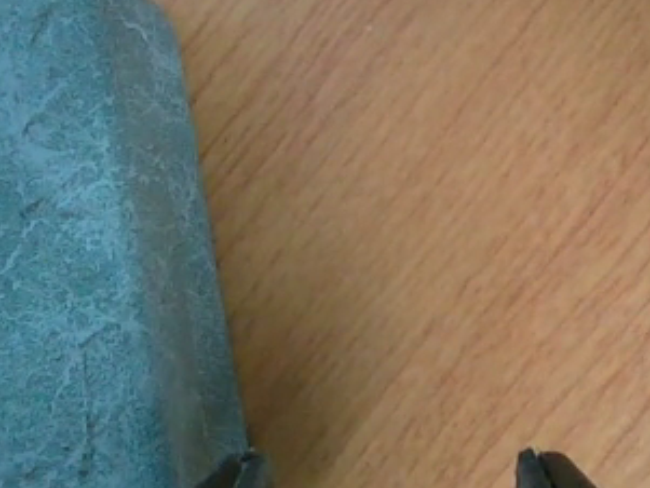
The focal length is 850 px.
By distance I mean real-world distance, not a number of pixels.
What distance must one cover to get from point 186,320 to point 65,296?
0.018 meters

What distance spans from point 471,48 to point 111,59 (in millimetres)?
54

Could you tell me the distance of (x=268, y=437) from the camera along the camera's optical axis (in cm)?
14.2

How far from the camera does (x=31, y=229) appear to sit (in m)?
0.112

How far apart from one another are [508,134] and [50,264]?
0.226ft

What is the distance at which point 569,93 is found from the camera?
0.126 meters

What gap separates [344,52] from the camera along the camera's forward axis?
0.135 m

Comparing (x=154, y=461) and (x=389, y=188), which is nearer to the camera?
(x=154, y=461)

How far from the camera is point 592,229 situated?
0.127 meters

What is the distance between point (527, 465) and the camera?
0.088 metres

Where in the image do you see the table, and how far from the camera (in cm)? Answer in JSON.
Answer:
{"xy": [562, 152], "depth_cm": 12.7}

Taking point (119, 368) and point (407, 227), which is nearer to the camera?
point (119, 368)

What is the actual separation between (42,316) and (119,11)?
42 mm

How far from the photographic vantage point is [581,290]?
0.127 meters

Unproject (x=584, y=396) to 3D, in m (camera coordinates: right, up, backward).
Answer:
(0.040, -0.023, -0.128)

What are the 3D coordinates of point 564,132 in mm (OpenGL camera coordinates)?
(37, 17, -127)

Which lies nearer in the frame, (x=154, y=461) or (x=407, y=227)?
(x=154, y=461)

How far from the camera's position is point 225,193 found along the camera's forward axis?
142 millimetres
